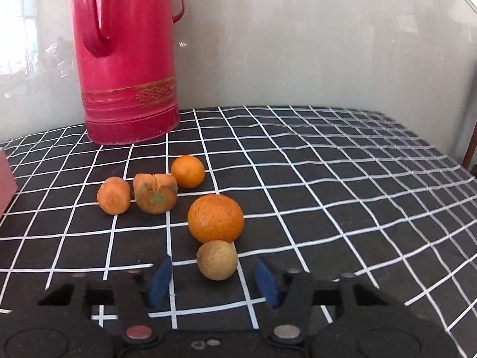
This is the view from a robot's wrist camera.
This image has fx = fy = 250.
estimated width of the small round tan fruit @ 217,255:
2.5 cm
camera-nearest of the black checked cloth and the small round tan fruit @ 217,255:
the small round tan fruit
